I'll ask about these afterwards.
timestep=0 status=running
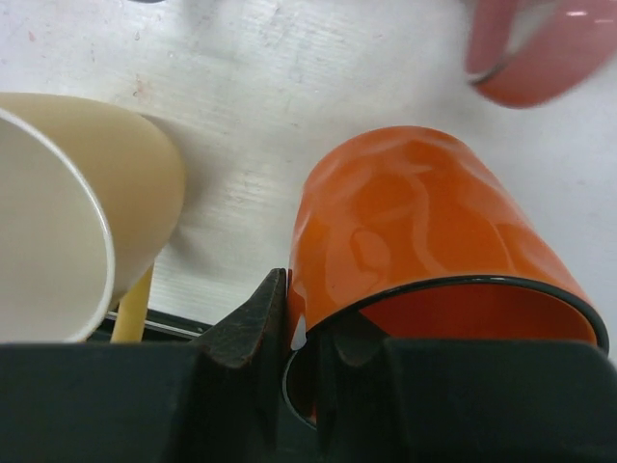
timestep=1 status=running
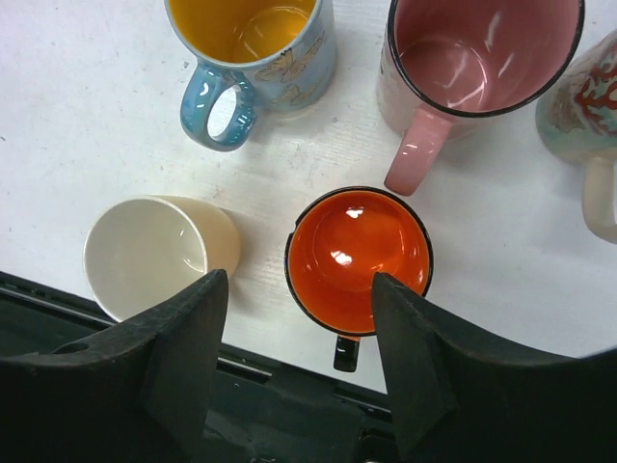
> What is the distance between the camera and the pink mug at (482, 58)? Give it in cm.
Somewhere near 26.9cm.
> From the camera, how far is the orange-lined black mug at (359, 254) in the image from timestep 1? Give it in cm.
Approximately 30.0cm.
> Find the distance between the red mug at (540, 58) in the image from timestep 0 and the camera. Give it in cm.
About 8.5cm.
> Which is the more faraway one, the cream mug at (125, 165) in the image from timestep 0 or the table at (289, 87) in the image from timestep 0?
The table is the farther one.
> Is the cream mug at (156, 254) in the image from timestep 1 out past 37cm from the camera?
no
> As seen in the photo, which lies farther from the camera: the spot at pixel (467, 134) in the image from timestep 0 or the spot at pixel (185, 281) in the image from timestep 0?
That's the spot at pixel (185, 281) in the image from timestep 0.
